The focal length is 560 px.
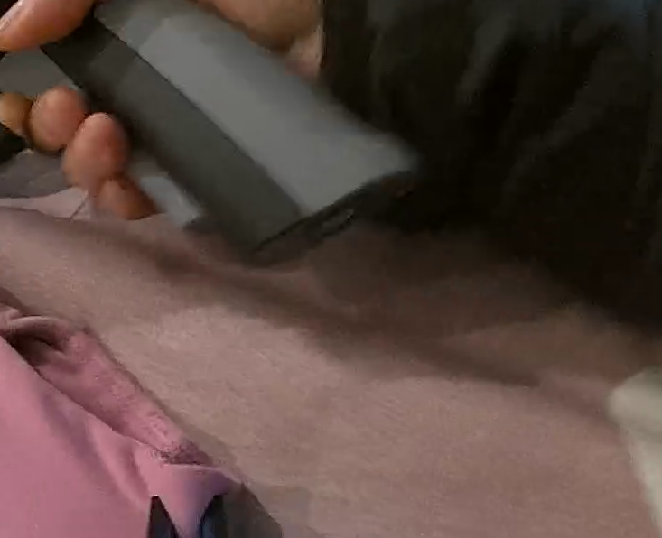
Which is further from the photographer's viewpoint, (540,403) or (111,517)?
(540,403)

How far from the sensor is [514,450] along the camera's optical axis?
0.124 metres

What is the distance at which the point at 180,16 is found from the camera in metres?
0.112

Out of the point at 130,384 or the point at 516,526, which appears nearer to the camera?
the point at 516,526

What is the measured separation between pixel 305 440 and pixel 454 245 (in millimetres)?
82

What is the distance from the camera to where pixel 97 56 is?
0.115 m

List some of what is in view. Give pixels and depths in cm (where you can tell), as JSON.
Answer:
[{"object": "spotted bedspread", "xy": [470, 420], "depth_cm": 13.0}, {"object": "dark sleeve", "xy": [606, 86]}]

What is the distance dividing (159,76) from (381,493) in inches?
4.04

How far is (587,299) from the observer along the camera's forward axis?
161 mm

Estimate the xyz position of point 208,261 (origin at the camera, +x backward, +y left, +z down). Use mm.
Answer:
(-165, 37, -3)

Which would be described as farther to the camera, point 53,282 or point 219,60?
point 53,282

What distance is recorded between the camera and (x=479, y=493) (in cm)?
11.7

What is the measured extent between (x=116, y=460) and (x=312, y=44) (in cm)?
10.1

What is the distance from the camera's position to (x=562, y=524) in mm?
110

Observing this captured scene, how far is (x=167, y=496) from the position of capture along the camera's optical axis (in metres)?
0.101

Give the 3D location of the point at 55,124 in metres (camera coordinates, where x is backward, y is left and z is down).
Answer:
(-0.121, 0.064, -0.038)

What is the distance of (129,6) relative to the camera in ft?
0.375

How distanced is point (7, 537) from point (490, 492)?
11.0cm
